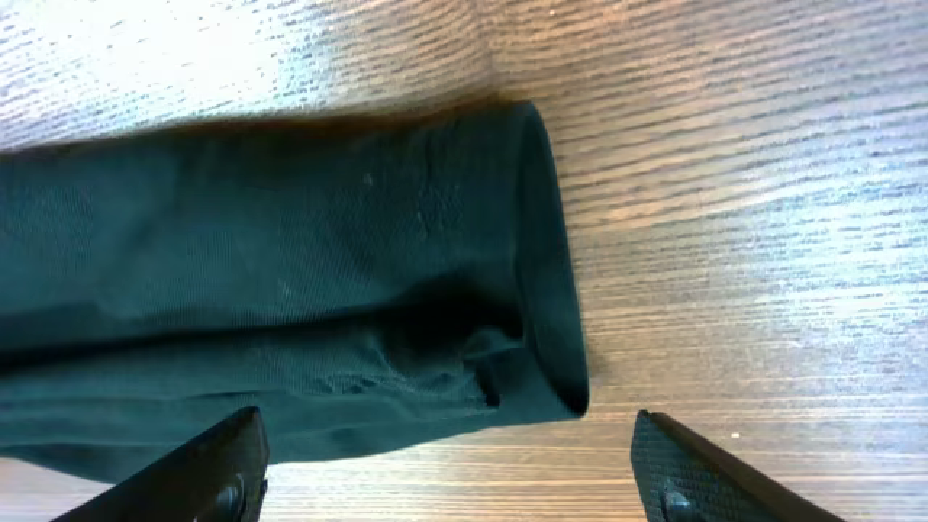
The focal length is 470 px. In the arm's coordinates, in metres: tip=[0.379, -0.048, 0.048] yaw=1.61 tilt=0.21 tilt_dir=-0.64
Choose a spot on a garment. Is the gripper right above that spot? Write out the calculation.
Garment: pixel (287, 270)
Where the gripper would land: (482, 291)
Offset right in the image ~ -0.057 m
Offset up in the image ~ 0.002 m
Image right, in the arm's axes = (cos(yaw), sin(yaw)) = (cos(1.61), sin(1.61)) = (-0.039, 0.999)
Image up, in the arm's axes = (-sin(yaw), cos(yaw)) = (-0.999, -0.039)
Move = offset right * image right + offset up * image up = -0.057 * (-0.039, 0.999) + 0.002 * (-0.999, -0.039) = (0.000, -0.057) m
Target = tip + move = (0.379, -0.048) + (0.000, -0.057) = (0.379, -0.105) m
Length of the move = sqrt(0.000**2 + (-0.057)**2) = 0.057 m
Lined up (within 0.02 m)? 0.057 >= 0.02, so no
